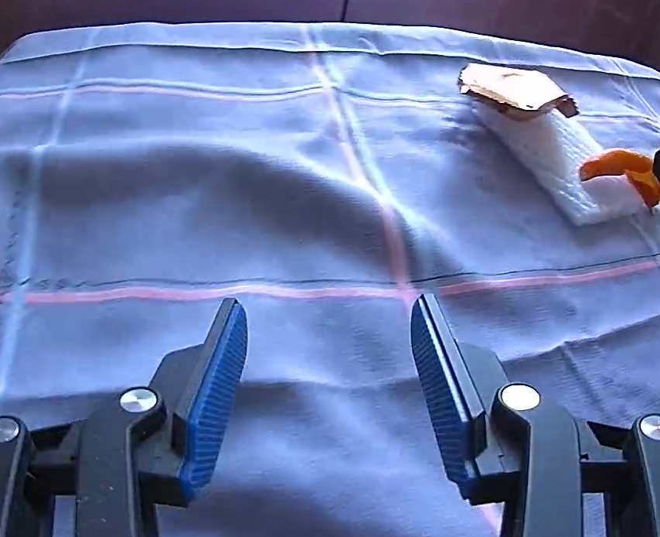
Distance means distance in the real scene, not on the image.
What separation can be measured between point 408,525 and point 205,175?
0.167 m

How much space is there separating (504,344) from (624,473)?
12.4cm

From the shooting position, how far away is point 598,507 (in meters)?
0.142

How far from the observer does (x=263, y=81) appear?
0.283 m

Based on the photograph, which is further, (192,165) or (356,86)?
(356,86)

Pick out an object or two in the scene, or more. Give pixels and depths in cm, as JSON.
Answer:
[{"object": "brown crumpled wrapper", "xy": [516, 89], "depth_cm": 26.9}, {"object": "blue checked tablecloth", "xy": [206, 229], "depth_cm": 19.9}, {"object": "white folded paper towel", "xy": [558, 171], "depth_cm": 25.9}, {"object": "orange peel", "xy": [625, 167], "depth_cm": 25.6}]

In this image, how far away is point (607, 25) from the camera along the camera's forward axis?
3.050 feet

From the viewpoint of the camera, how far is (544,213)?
250 millimetres

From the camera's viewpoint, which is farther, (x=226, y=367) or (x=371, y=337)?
(x=371, y=337)

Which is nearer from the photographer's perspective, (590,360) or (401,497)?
(401,497)

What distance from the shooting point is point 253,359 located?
16.3 cm

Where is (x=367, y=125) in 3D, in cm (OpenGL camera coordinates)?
(2.3, 8.4, -27.4)

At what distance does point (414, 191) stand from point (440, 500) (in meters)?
0.156

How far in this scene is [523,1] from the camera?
2.432ft

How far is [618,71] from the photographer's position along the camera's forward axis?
0.404 meters

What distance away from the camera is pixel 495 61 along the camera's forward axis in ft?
1.177

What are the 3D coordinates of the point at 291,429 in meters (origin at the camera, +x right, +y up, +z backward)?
(-0.012, -0.053, -0.150)

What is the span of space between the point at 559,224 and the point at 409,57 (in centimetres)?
17.9
